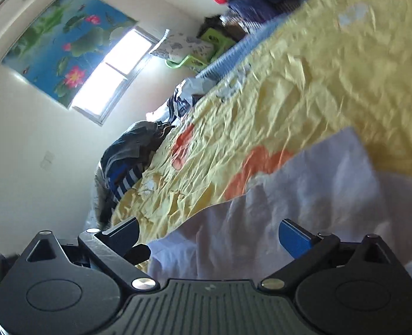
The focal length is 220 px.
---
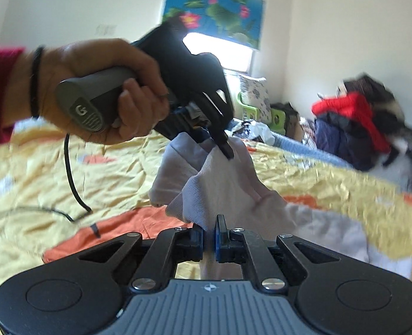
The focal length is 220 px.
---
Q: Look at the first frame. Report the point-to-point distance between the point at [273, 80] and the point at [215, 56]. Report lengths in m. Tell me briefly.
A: Looks like 1.78 metres.
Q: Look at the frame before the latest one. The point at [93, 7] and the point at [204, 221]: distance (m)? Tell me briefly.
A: Somewhere around 2.74 metres.
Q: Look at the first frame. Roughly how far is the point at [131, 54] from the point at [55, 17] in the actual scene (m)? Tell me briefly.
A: Roughly 1.10 metres.
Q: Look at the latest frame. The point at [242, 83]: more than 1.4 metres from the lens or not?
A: Yes.
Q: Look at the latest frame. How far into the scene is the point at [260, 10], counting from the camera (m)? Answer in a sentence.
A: I'd say 2.18 metres.
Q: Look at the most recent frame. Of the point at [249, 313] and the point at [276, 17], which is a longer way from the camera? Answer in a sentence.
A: The point at [276, 17] is deeper.
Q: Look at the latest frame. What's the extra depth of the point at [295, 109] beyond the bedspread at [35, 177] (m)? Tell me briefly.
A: 2.25 metres.
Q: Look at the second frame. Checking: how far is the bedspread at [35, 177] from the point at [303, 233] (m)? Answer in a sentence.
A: I get 0.48 metres.
